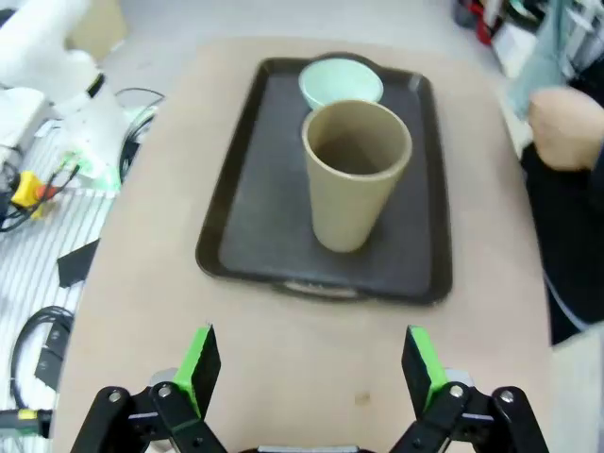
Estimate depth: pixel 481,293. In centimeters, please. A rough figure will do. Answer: 37
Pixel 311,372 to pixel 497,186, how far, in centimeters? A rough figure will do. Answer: 36
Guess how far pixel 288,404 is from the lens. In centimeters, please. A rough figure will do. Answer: 32
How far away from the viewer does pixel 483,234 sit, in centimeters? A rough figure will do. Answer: 40
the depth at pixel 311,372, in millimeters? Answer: 333
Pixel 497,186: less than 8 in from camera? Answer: No.
